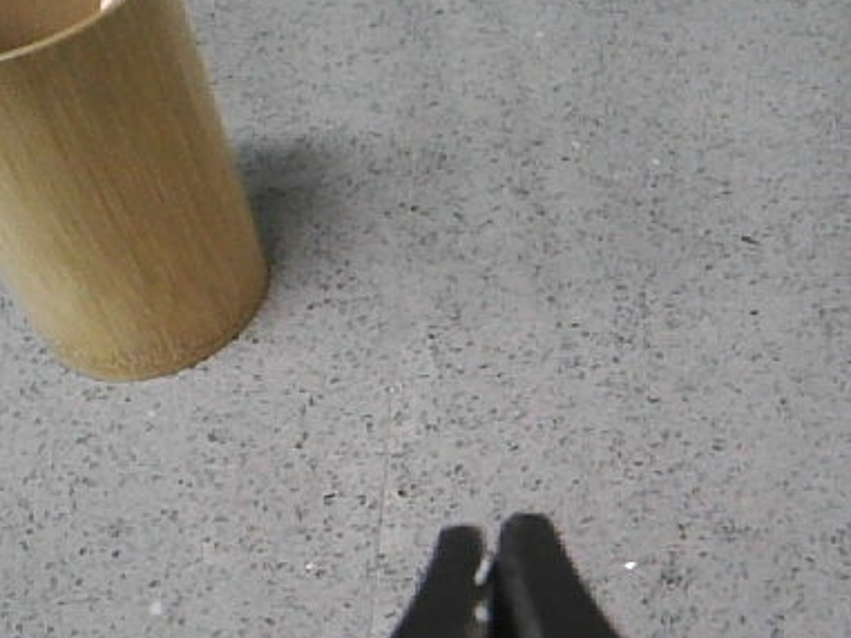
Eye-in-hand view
I need to know whether the bamboo cup is less than 50 centimetres from the hand's fingertips.
Answer: yep
